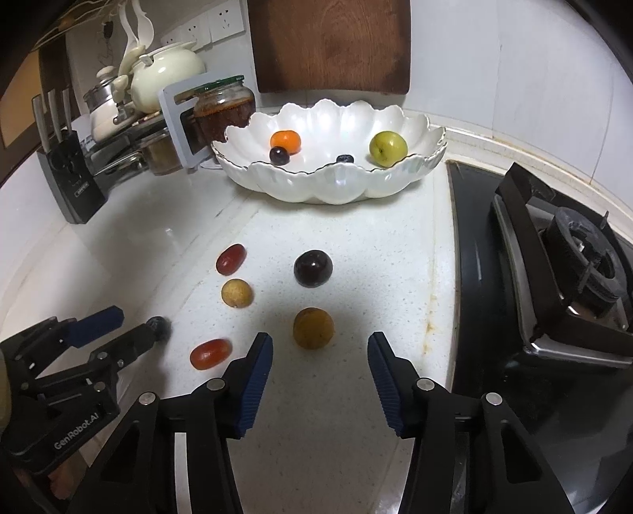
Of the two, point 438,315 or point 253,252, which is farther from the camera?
point 253,252

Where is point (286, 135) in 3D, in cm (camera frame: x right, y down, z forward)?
(-4.8, -19.4, 30.5)

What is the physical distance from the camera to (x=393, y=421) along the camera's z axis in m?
0.069

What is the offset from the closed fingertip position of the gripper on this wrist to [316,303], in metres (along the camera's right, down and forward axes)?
(-0.004, -0.014, 0.047)

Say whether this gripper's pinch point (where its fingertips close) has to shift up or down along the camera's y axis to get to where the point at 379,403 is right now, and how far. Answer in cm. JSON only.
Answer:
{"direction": "down", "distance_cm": 4.1}

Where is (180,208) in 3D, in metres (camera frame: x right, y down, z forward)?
(-0.192, -0.086, 0.289)

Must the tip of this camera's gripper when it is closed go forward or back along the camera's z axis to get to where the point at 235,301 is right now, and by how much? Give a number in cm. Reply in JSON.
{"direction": "forward", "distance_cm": 3.6}

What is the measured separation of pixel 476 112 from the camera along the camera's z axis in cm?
27.5

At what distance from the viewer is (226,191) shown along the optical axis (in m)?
0.301

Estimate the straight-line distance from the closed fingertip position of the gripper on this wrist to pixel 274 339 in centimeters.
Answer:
4.5

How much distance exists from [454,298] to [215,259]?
210 millimetres

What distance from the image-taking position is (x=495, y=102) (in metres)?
0.243

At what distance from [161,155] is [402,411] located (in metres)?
0.515

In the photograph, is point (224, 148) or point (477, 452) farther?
point (224, 148)

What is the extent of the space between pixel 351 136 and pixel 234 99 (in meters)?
0.197

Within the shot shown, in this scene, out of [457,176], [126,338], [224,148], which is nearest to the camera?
[126,338]

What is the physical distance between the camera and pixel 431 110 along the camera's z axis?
12.27 inches

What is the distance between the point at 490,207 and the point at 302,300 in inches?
9.62

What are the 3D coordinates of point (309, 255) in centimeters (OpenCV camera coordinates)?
(-0.8, -1.2, 17.5)

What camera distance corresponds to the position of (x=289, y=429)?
4.70 inches

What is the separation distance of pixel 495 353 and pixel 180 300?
250 millimetres

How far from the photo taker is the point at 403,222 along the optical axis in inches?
8.95

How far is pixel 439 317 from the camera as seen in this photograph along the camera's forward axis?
15.8 cm

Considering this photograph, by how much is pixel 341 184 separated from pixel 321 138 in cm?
22.1

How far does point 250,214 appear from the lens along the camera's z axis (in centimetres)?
25.6

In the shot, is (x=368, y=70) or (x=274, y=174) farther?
(x=368, y=70)

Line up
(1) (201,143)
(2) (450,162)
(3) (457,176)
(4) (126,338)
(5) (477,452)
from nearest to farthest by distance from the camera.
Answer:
(5) (477,452), (4) (126,338), (3) (457,176), (2) (450,162), (1) (201,143)
